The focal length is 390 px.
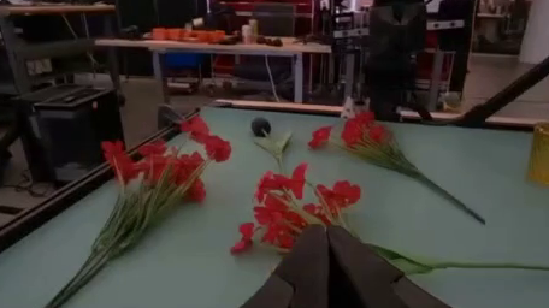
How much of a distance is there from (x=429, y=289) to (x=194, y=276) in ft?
0.69

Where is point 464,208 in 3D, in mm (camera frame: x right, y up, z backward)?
(231, -67, -459)

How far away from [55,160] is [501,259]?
2.68 metres

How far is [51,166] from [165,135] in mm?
2212

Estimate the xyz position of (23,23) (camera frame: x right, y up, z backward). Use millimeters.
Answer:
(-2264, 1176, -3694)

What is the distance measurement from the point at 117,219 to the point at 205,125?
0.15 meters

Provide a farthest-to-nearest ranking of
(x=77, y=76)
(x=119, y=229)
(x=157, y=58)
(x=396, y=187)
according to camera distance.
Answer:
1. (x=77, y=76)
2. (x=157, y=58)
3. (x=396, y=187)
4. (x=119, y=229)

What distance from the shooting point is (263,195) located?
0.40m

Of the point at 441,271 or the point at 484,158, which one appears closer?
the point at 441,271

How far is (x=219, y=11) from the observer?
144.12 inches

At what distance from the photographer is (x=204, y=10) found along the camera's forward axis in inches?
186.20

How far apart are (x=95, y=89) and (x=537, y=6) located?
16.200 ft

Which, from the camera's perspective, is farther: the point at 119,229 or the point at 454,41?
the point at 454,41

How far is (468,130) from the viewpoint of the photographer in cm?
72.7

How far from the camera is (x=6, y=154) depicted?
277.4cm

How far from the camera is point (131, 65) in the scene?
5.43 meters

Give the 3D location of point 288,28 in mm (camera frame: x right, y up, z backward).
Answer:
(136, 1180, -3743)

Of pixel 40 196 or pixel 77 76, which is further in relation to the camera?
pixel 77 76

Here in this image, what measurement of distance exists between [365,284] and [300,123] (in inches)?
28.07

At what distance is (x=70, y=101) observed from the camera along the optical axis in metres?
2.44

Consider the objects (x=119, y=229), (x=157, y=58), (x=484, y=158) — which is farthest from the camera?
(x=157, y=58)

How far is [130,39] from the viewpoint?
345.0 cm

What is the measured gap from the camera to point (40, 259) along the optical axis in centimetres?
38.4
